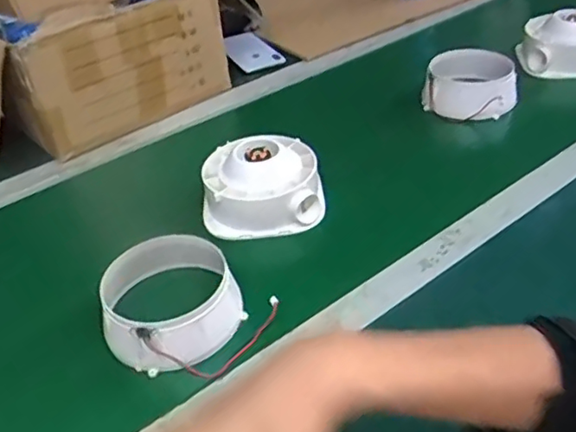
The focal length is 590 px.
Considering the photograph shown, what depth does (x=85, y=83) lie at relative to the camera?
736 millimetres

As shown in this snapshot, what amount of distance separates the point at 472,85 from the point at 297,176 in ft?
0.987

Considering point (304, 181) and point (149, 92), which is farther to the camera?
point (149, 92)

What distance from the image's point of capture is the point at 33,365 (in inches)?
44.04

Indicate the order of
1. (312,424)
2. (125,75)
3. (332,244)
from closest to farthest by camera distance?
1. (312,424)
2. (125,75)
3. (332,244)

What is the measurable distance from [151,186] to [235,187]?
0.477 m

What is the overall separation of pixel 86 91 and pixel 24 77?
7.4 centimetres

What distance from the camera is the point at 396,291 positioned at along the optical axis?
55.3 cm

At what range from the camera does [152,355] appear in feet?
1.637

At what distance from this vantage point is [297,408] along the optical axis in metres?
0.285

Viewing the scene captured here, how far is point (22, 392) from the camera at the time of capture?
1.109 meters

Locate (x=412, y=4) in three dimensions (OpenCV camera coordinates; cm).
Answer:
(23.8, -40.6, 111.9)

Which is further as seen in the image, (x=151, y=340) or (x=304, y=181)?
(x=304, y=181)

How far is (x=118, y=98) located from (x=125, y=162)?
291 millimetres

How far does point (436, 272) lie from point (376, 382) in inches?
11.58

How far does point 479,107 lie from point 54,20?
54.4cm

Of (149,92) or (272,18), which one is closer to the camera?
(149,92)

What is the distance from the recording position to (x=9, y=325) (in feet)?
3.600

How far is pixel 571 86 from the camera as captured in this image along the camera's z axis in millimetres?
897

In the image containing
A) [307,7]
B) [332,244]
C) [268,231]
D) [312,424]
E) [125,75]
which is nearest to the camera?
[312,424]

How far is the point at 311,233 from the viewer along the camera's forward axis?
101.4 centimetres

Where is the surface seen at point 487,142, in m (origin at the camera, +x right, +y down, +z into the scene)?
(0.269, -0.100, 0.799)

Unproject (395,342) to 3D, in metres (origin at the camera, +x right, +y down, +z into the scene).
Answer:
(0.055, 0.065, 0.307)
